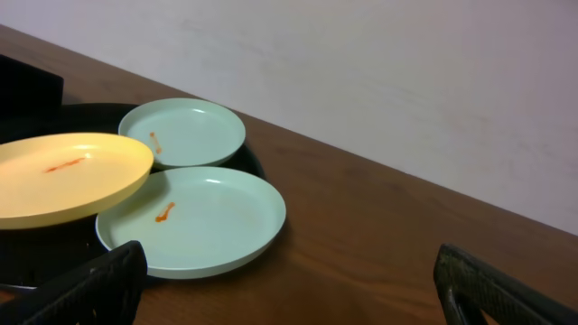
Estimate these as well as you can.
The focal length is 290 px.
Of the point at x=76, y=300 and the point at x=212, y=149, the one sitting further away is the point at x=212, y=149.
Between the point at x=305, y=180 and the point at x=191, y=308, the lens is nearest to the point at x=191, y=308.
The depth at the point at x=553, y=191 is 539 millimetres.
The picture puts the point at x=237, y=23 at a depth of 564 millimetres.
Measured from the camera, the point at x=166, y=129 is 462 millimetres away.
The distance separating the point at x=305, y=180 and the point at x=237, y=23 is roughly 332 millimetres.
